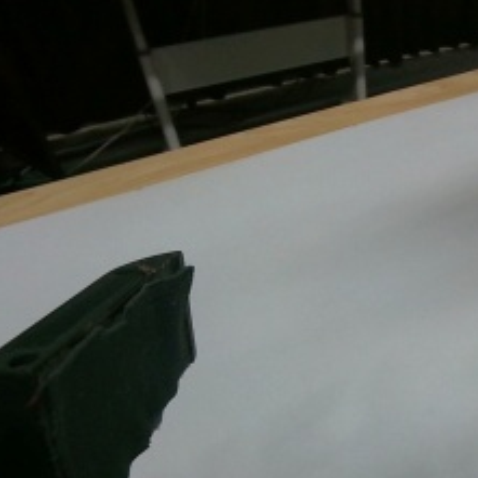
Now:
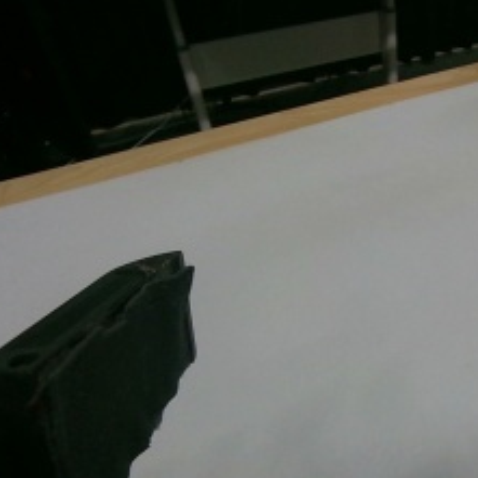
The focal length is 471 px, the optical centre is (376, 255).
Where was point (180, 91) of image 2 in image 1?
[142, 96]
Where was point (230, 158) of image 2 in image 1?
[191, 187]
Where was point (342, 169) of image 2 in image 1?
[307, 198]
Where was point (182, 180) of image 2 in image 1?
[141, 211]
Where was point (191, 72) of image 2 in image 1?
[153, 77]
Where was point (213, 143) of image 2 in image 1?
[174, 167]
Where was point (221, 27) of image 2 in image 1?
[184, 29]
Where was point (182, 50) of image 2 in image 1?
[143, 54]
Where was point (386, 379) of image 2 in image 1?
[350, 429]
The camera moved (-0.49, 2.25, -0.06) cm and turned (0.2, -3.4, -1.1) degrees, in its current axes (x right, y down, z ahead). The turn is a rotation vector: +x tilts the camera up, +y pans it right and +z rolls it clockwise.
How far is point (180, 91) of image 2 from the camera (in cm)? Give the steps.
In image 1: (142, 96)
Lens distortion: small
With the camera's turn undone = (142, 96) rotated by (-0.2, 3.4, 1.1) degrees = (179, 98)
Shift in y = 98 - 91 = 7 px, too small to triangulate
Estimated depth ≈ 195.4 cm
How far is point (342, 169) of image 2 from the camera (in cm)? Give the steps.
In image 1: (307, 198)
Lens distortion: small
With the camera's turn undone = (307, 198) rotated by (-0.2, 3.4, 1.1) degrees = (336, 199)
Shift in y = 199 - 169 = 30 px
Pixels from centre = 199 - 255 = -56 px
Depth = (focal length · move down - pixels from centre · move ahead) / shift = (471 · 2.25 - (-56) · (-0.06)) / 30 = (1059.75 - 3.36) / 30 = 1056.39 / 30 = 35.2 cm
